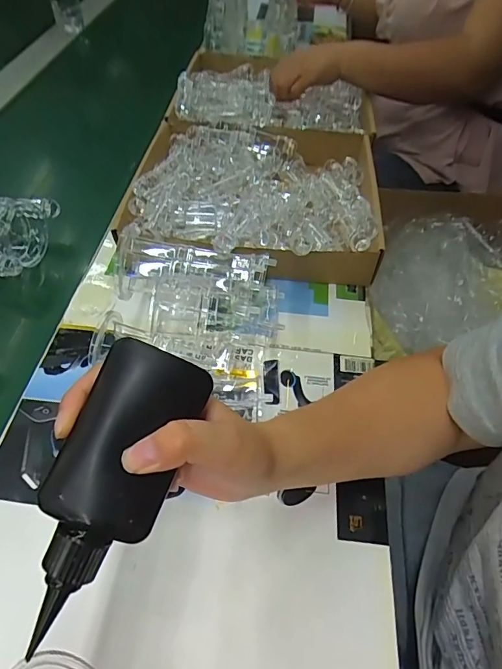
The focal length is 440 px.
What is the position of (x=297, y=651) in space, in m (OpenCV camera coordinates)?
(0.031, 0.214, 0.296)

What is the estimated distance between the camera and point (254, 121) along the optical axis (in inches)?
26.49

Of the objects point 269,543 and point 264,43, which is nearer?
point 269,543

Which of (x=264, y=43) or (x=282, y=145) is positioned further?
(x=264, y=43)

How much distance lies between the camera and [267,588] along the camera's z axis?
31.7 cm

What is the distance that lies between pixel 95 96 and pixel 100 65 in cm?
8.0

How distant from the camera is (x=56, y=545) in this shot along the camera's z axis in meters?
0.199

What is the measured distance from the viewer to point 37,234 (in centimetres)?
55.9

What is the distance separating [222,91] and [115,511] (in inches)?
27.52

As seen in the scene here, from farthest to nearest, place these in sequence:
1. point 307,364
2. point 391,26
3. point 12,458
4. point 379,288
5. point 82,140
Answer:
point 82,140 > point 391,26 > point 379,288 > point 307,364 > point 12,458

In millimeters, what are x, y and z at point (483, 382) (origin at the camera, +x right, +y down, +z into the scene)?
(175, 36, 331)

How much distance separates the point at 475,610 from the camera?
321 mm

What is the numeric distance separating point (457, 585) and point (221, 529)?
190 millimetres

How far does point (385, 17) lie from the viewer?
2.755 feet

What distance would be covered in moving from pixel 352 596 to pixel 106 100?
1270 millimetres

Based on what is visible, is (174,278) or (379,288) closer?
(174,278)

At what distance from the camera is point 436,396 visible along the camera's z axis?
35.9 centimetres

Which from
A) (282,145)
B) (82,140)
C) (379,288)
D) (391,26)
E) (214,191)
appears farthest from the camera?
(82,140)

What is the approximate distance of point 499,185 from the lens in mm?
900

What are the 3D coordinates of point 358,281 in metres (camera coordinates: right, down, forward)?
(0.127, -0.062, 0.517)

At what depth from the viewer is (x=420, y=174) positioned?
34.94 inches

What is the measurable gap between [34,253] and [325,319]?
0.374 metres

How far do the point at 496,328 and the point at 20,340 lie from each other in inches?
21.38
